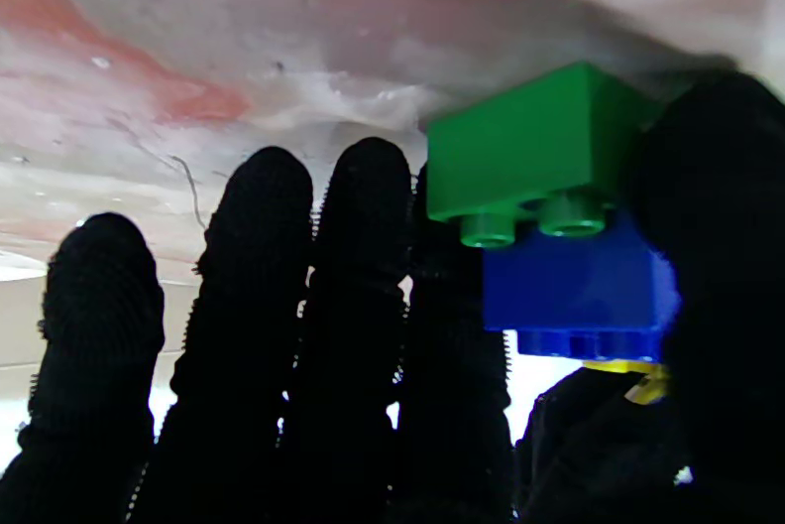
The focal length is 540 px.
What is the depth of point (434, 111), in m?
0.096
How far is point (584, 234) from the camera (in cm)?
8.8
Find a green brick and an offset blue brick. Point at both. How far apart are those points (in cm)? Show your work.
Green brick: at (527, 151), depth ≈ 8.5 cm
Offset blue brick: at (581, 290), depth ≈ 9.3 cm
Difference in the image plane ≈ 2.6 cm
Depth difference = 9.3 − 8.5 = 0.8 cm
Total distance = √(difference in the image plane² + depth difference²) = √(2.6² + 0.8²) = 2.7 cm
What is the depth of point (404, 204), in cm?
10.1
